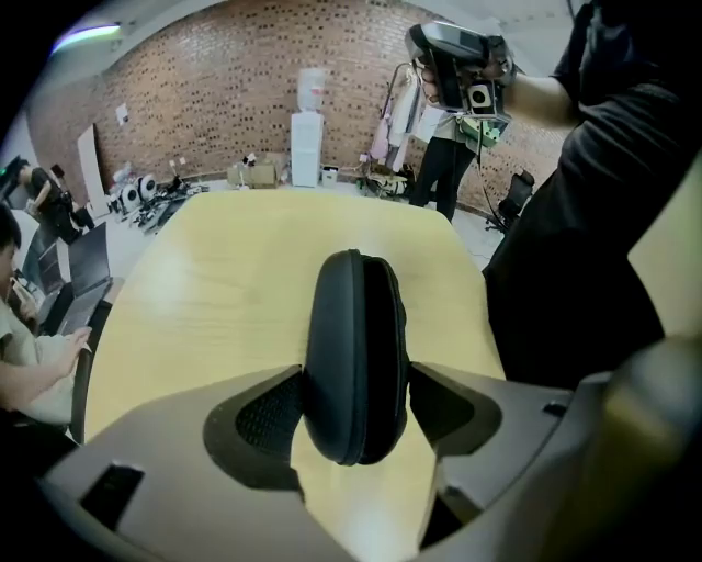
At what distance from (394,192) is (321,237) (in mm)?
1982

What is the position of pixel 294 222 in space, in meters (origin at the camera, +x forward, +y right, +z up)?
(0.261, -0.102, 0.103)

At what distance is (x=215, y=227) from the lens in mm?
229

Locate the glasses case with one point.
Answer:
[353,352]

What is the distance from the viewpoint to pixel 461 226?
210.0cm

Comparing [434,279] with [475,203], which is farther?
[475,203]

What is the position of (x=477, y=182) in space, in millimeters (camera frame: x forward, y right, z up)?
(1997, 1912, 1576)

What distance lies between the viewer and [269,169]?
4.849ft

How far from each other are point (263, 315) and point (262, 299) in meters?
0.022

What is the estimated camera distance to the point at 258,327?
16.3 centimetres

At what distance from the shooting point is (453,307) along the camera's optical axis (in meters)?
0.223

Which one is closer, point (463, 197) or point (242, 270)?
point (242, 270)

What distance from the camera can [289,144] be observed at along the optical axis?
5.236ft

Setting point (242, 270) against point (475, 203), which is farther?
point (475, 203)

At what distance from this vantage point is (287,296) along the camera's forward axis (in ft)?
0.625

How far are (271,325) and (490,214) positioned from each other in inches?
144.23

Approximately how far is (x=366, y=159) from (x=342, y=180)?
1.465ft

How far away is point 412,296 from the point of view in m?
0.222
